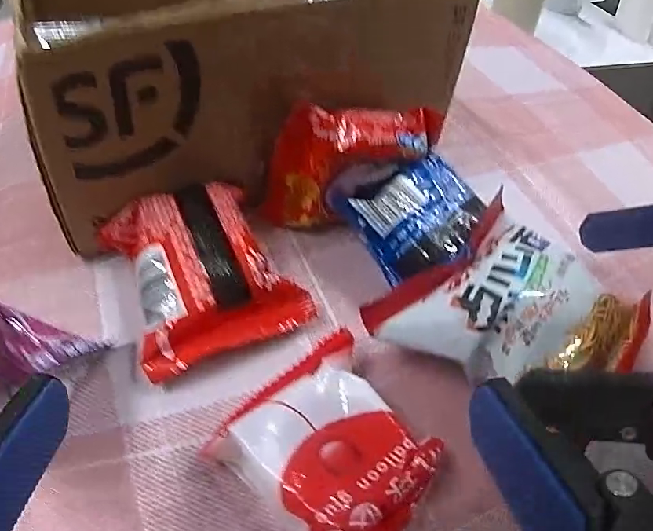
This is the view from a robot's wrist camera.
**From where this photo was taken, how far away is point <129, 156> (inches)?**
6.7

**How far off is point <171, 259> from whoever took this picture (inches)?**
6.8

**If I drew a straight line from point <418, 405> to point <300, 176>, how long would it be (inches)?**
4.1

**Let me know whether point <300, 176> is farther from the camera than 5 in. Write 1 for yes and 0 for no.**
1

